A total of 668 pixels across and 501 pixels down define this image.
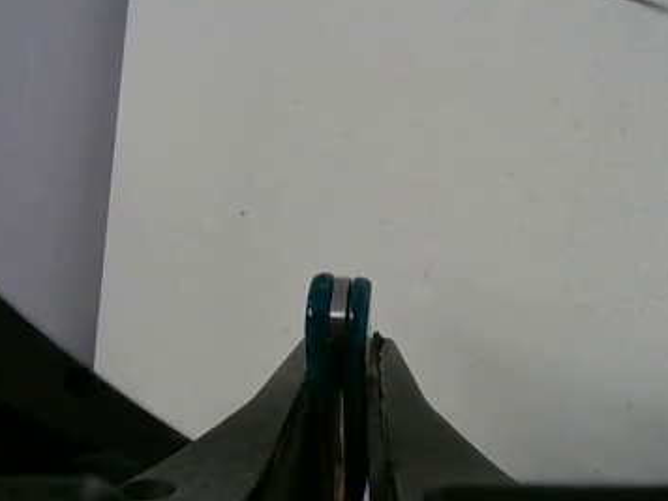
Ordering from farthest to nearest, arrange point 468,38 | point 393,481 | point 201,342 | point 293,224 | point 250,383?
point 201,342 → point 250,383 → point 293,224 → point 468,38 → point 393,481

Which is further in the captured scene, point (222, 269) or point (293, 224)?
point (222, 269)

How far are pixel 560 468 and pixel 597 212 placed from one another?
125 mm

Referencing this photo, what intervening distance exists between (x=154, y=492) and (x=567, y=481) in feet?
1.029

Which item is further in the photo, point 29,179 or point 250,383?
point 29,179

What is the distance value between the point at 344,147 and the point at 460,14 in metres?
0.117

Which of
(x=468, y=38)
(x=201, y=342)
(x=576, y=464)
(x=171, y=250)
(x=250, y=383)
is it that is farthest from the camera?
(x=171, y=250)

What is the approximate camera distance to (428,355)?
16.48 inches

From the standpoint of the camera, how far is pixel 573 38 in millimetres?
352

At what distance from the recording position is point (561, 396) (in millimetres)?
349

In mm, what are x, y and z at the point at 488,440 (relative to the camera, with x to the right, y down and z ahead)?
(82, 101, 383)

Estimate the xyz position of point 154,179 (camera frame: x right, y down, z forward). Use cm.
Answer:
(-16.4, -6.5, 69.1)

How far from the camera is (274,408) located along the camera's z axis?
105 mm

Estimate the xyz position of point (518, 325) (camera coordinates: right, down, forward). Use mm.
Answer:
(95, 38, 371)

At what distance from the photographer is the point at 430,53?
425mm

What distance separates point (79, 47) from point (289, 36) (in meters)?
0.335

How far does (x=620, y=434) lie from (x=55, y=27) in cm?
66.5

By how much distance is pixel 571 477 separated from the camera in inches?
13.54

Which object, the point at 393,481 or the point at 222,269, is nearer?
the point at 393,481

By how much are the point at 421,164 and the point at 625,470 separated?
0.200 m

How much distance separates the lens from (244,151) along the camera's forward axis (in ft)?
1.878

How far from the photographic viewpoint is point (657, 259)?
1.033ft

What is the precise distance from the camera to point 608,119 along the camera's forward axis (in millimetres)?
336
